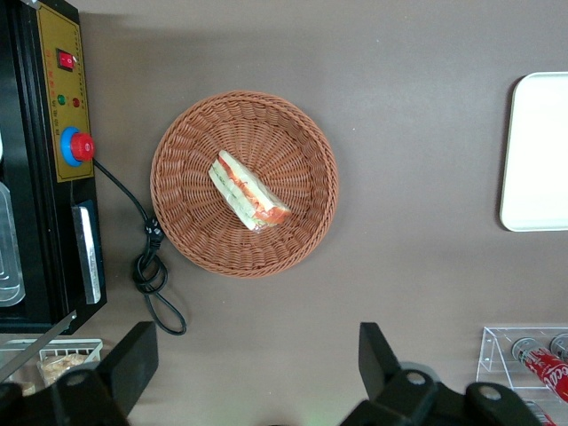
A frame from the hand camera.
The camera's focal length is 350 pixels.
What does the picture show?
A wrapped sandwich lies in a round wicker basket on a grey surface, with a black machine on the left, a white tray and red cans on the right, and black gripper parts along the bottom edge.
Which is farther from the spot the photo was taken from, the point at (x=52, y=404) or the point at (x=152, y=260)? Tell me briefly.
The point at (x=152, y=260).
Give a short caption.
Wrapped sandwich in a wicker basket
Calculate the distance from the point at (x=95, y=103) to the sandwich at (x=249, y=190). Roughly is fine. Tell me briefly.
31 centimetres or so.
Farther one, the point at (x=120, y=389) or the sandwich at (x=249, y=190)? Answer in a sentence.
The sandwich at (x=249, y=190) sits farther back.
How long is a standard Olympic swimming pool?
50 metres
